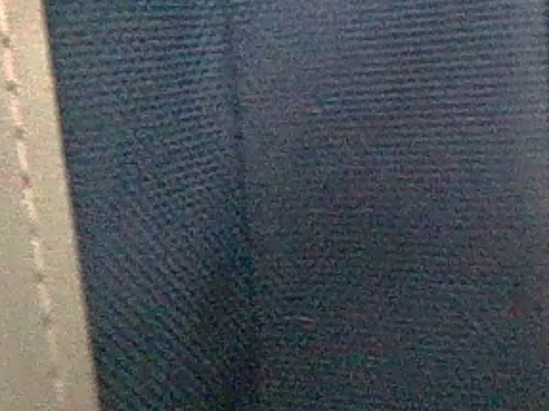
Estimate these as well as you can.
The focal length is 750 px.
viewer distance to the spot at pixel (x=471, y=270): 3 inches
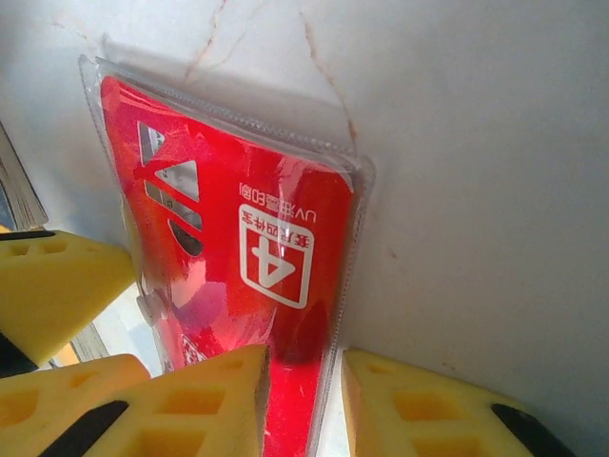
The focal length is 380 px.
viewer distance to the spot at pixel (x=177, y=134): 3 inches
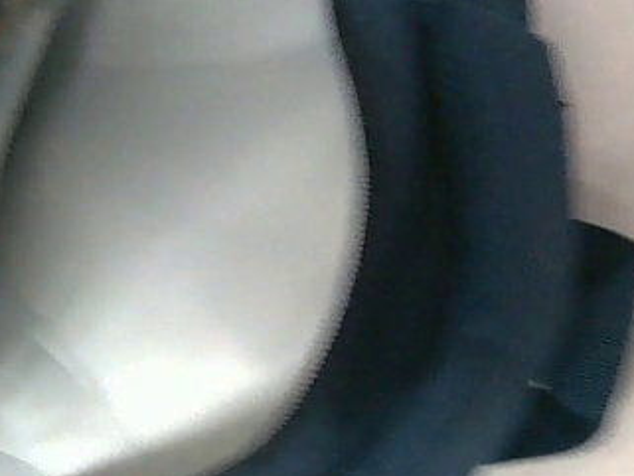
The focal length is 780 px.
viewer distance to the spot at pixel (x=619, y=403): 9 inches
